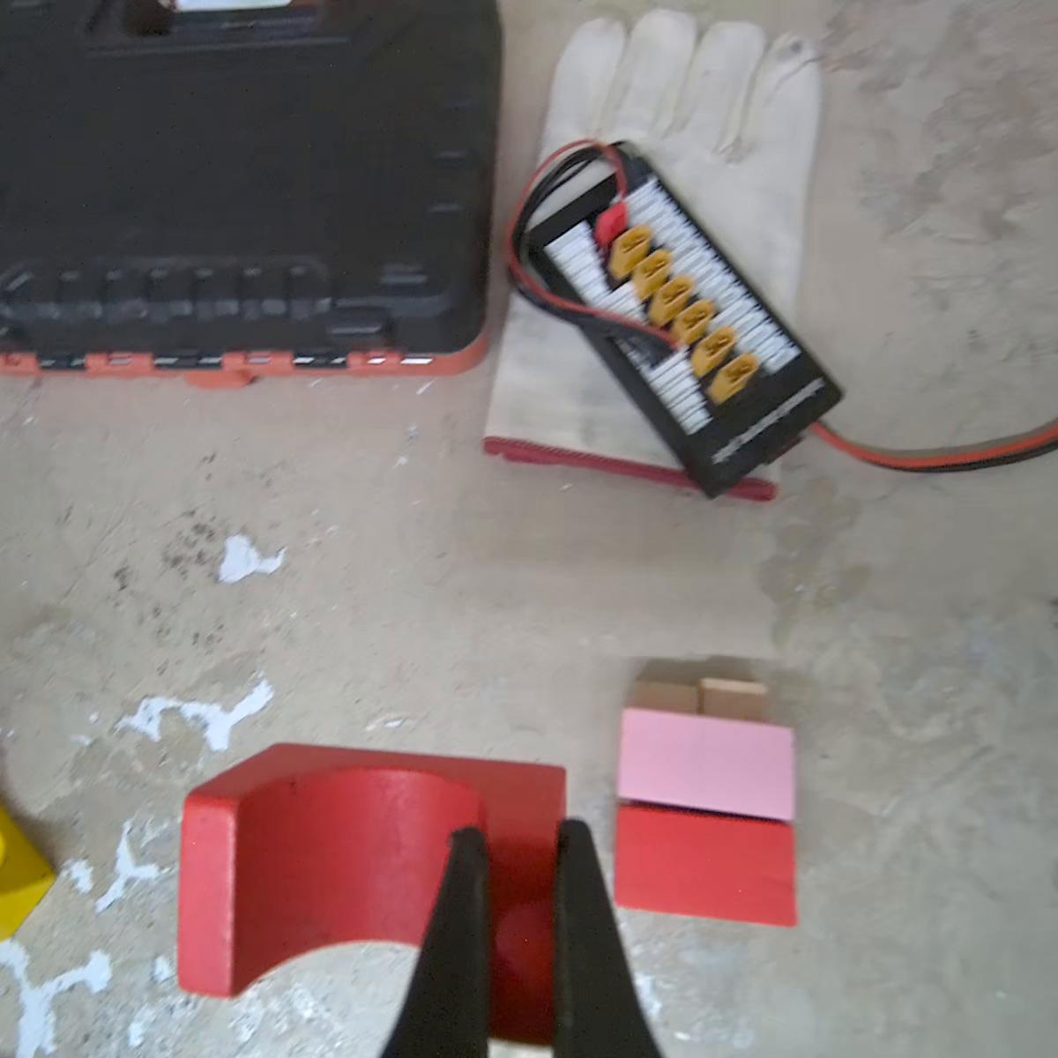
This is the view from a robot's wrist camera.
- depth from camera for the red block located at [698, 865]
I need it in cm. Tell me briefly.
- It's 20.0 centimetres away.
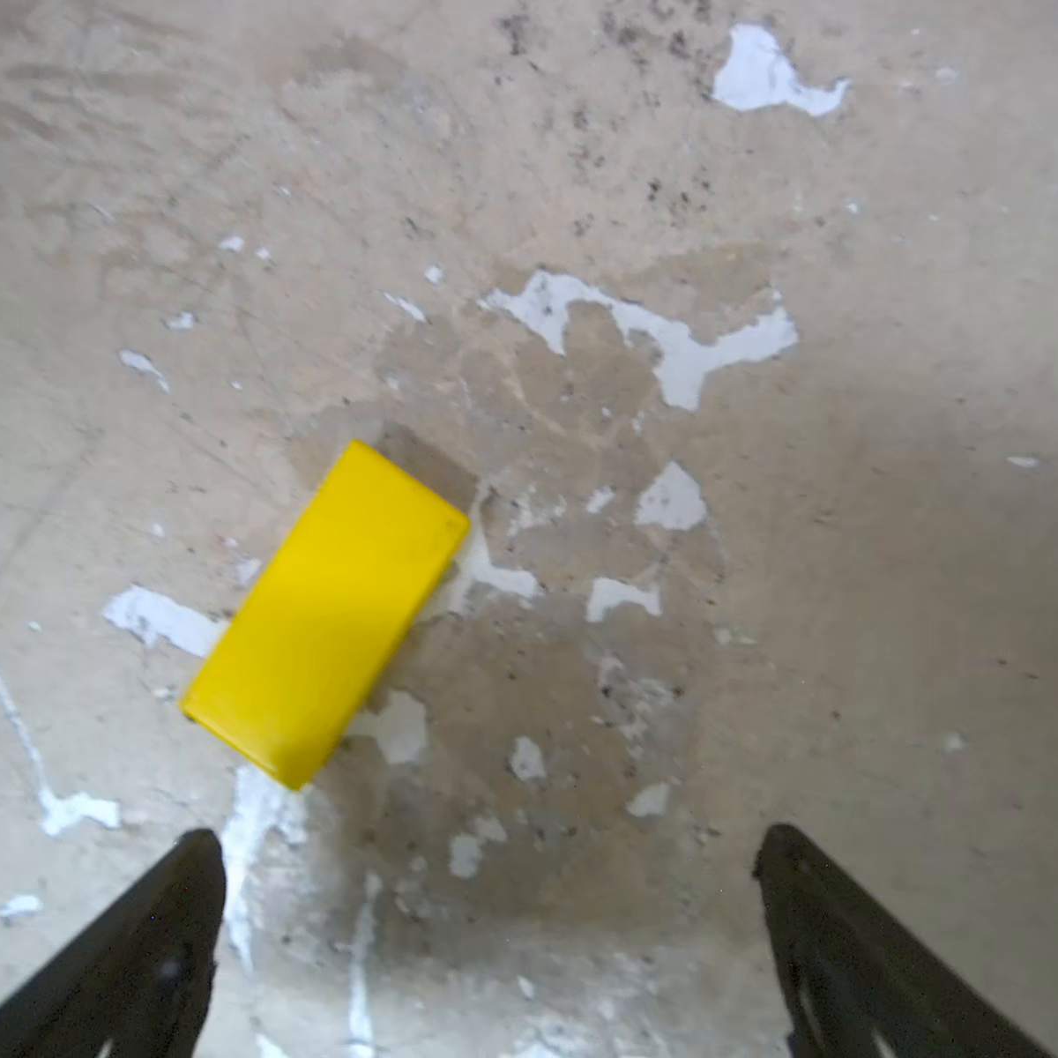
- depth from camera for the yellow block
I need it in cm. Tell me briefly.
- It's 11.1 centimetres away.
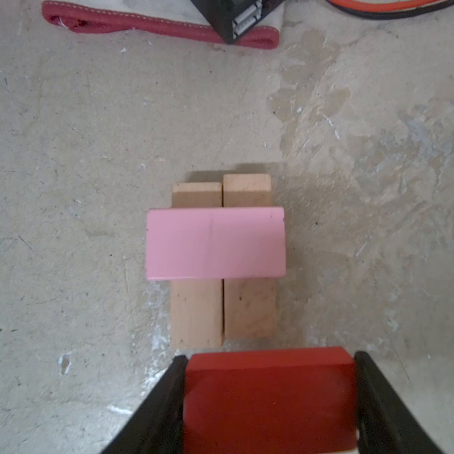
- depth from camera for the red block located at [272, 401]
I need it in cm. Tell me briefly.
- It's 7.8 centimetres away.
